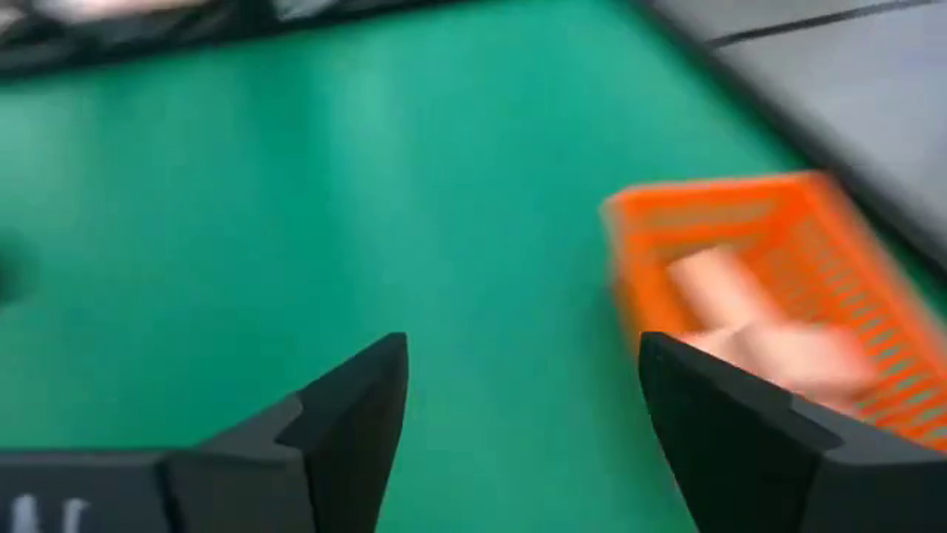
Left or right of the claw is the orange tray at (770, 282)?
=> Right.
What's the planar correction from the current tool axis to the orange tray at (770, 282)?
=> Right 5.9 inches, down 1.6 inches.
